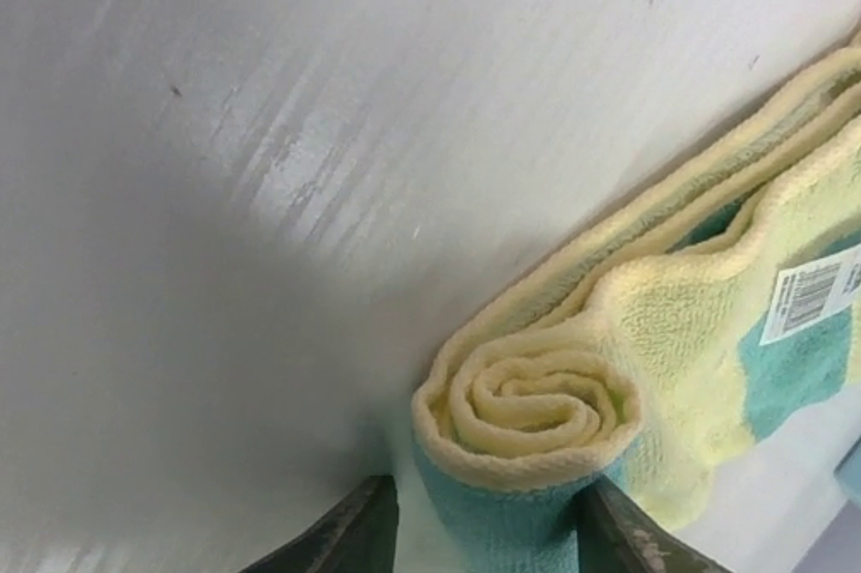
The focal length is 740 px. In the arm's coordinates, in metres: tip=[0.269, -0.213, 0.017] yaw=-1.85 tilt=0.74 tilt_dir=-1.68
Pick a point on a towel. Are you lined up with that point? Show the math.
Towel: at (613, 375)
Spot straight below the gripper: (481, 487)
Error right in the image ≈ 0.025 m
Error up in the image ≈ 0.023 m
Image right, in the arm's axes = (cos(yaw), sin(yaw)) = (cos(-1.85), sin(-1.85)) = (-0.276, -0.961)
Image up, in the arm's axes = (-sin(yaw), cos(yaw)) = (0.961, -0.276)
Move = error right × image right + error up × image up = 0.025 × (-0.276, -0.961) + 0.023 × (0.961, -0.276) = (0.015, -0.030) m
Goal = tip + move = (0.269, -0.213) + (0.015, -0.030) = (0.284, -0.243) m
Length of the move = √(0.015² + (-0.030)²) = 0.034 m
Lined up (within 0.02 m)? 0.034 ≥ 0.02, so no
